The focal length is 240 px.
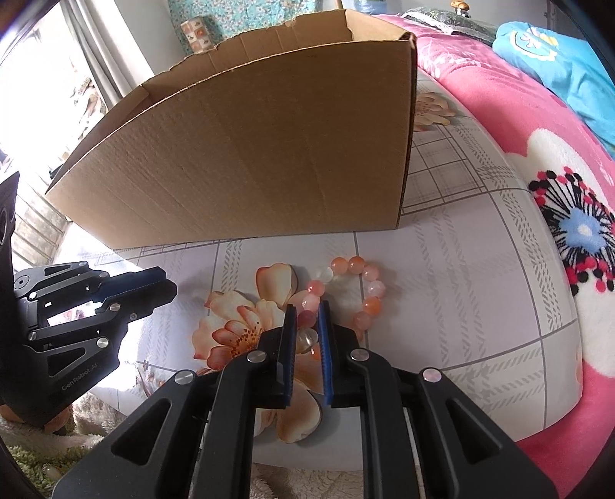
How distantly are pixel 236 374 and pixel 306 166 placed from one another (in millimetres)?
88

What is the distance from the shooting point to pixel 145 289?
12.4 cm

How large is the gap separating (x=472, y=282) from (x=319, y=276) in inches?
3.57

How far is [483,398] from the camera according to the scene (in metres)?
0.08

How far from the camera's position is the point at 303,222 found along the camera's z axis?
0.469ft

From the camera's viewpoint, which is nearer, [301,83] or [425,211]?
[301,83]

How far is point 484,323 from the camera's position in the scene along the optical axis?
93mm

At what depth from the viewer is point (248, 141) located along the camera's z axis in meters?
0.09

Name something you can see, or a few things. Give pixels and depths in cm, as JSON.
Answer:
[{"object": "pink fleece blanket", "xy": [480, 100], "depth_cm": 16.9}, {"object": "open brown corrugated cardboard box", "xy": [250, 161], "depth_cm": 9.8}]

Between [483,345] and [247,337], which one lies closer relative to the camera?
[483,345]

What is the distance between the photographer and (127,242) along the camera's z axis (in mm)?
187

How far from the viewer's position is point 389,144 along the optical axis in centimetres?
8.4

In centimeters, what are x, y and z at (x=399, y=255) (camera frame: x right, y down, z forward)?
(5.6, 0.1, 13.3)

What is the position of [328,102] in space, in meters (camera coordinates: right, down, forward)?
(0.008, -0.053, 0.070)

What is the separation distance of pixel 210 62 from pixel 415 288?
32.6 centimetres

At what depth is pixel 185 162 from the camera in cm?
9.7

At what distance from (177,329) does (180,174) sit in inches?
4.23

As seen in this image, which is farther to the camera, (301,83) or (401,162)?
(401,162)
